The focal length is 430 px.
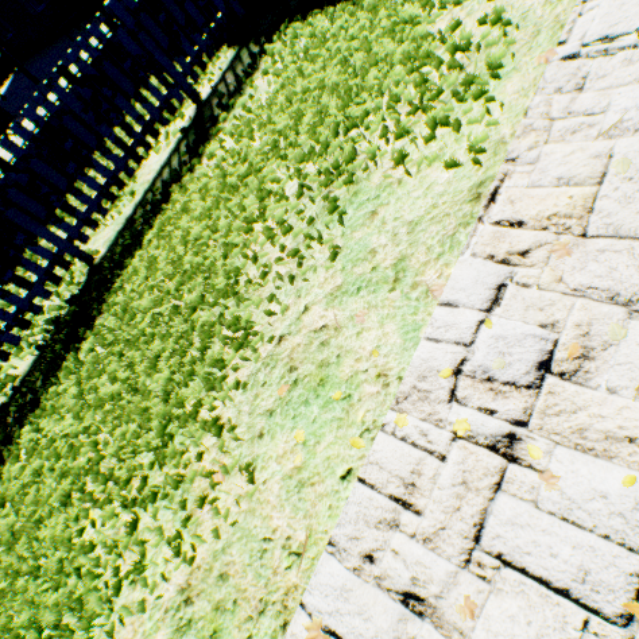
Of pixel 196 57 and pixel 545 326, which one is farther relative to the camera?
pixel 196 57

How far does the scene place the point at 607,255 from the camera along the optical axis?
1.97 m

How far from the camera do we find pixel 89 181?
5374 mm

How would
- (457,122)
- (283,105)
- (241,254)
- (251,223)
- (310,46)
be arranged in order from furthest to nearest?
1. (310,46)
2. (283,105)
3. (251,223)
4. (241,254)
5. (457,122)

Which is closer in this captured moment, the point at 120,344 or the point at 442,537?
the point at 442,537

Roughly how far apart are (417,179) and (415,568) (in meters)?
2.38

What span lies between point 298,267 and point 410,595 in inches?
86.2

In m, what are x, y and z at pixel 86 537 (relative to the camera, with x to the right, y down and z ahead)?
(-1.71, 1.61, 3.22)

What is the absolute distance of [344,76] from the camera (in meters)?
4.14

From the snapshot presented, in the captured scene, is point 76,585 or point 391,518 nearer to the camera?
point 391,518

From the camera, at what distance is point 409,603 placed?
1767 mm

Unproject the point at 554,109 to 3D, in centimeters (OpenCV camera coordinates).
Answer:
(140, -124, 253)

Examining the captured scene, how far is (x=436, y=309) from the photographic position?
2.36 metres

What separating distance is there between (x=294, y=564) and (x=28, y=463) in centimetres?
316

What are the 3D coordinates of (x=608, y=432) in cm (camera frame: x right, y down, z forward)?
(115, 45, 165)

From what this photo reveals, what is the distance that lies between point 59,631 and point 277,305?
2.61 m

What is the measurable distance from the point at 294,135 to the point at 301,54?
1545 millimetres

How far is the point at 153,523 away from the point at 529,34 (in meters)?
4.28

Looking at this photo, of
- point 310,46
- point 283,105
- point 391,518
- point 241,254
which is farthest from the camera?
point 310,46

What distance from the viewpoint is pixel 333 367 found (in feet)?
8.71

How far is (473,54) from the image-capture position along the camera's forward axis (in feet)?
10.8

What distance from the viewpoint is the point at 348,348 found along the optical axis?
2657 millimetres

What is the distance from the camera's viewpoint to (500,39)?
318cm
